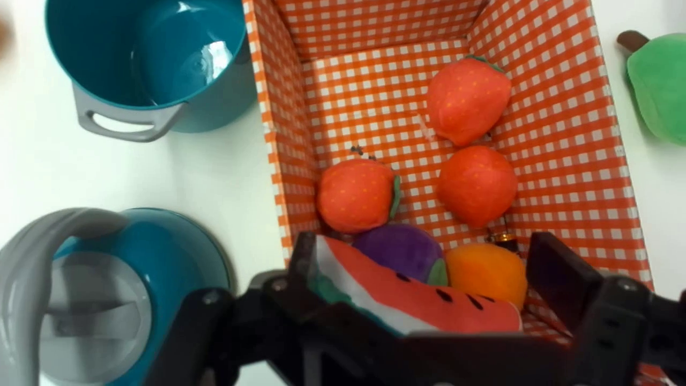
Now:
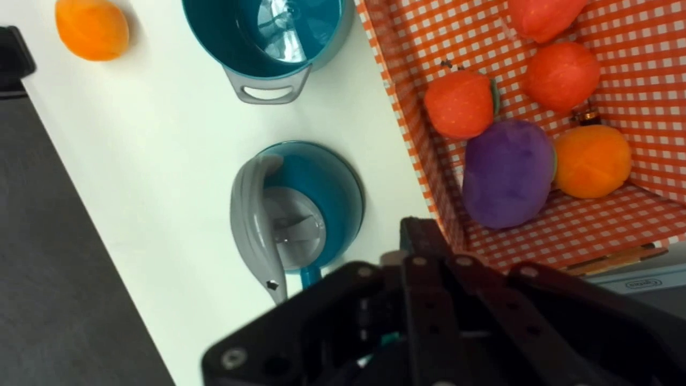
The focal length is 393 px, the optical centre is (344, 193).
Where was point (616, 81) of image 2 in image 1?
[533, 198]
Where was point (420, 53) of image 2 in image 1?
[330, 133]
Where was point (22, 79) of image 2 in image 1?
out of view
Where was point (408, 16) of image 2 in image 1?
[323, 92]
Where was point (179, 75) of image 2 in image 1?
[39, 104]
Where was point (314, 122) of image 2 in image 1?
[193, 190]
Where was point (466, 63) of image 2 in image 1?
[378, 154]
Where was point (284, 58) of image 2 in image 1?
hidden
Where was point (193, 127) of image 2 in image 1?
[36, 169]
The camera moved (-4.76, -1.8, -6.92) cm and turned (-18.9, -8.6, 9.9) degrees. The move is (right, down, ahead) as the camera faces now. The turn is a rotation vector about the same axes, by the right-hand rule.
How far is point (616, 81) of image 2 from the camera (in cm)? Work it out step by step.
Match in image 1: (533, 198)
Lens distortion: small
Without the rotation = (533, 198) rotated by (18.9, 8.6, -9.9) degrees = (615, 13)
Parallax in y = 13 - 81 = -68 px
Pixels from centre = 13 - 193 = -180 px
Depth = (focal length · move down - pixels from centre · move ahead) / parallax = (393 · (-1.8) - (-180) · (-6.92)) / (-68) = (-707.4 - 1245.6) / (-68) = -1953 / (-68) = 28.7 cm
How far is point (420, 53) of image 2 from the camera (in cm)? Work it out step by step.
Match in image 1: (330, 133)
Lens distortion: small
Without the rotation = (330, 133) rotated by (18.9, 8.6, -9.9) degrees = (368, -14)
Parallax in y = -14 - 53 = -67 px
Pixels from centre = -14 - 193 = -207 px
Depth = (focal length · move down - pixels from centre · move ahead) / parallax = (393 · (-1.8) - (-207) · (-6.92)) / (-67) = (-707.4 - 1432.44) / (-67) = -2139.84 / (-67) = 31.9 cm
